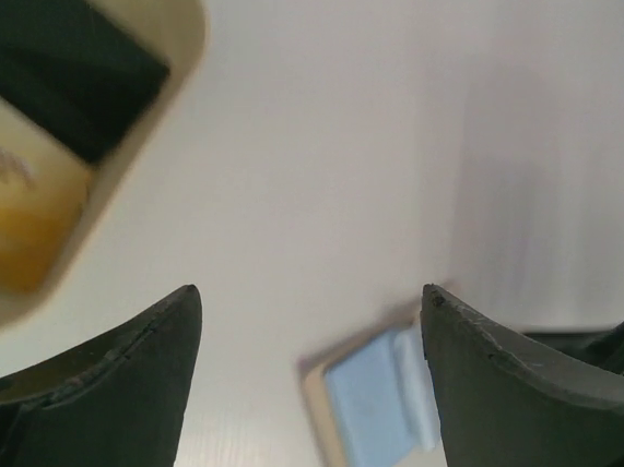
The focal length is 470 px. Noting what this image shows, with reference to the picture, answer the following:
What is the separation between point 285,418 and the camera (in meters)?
0.300

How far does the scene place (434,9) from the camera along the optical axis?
1.191 feet

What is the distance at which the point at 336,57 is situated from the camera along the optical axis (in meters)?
0.315

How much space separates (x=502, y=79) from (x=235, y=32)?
9.87 inches

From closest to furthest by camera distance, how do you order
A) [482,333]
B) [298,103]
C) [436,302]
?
[482,333] < [436,302] < [298,103]

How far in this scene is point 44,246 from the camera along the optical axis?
215 mm

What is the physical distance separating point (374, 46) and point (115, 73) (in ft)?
0.597

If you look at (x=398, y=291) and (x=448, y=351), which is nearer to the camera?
(x=448, y=351)

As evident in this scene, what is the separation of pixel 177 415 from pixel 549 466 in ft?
0.296

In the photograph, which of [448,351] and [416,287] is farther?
[416,287]

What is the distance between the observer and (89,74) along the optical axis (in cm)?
22.4

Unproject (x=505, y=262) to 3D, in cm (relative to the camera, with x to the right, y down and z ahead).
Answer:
(17.4, 2.6, 42.0)

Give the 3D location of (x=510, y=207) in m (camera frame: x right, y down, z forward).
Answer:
(0.180, -0.023, 0.422)

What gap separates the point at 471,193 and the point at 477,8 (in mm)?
155

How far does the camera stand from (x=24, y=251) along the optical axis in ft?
0.693

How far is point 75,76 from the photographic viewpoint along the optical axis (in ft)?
0.727

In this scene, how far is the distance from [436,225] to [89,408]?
0.326 m

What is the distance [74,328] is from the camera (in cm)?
23.4

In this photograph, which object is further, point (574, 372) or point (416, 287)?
point (416, 287)

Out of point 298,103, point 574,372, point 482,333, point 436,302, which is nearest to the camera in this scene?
point 574,372

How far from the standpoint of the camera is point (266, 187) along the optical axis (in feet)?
0.950

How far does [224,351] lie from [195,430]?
0.047 m

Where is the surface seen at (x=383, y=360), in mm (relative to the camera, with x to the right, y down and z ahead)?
(52, 93, 342)
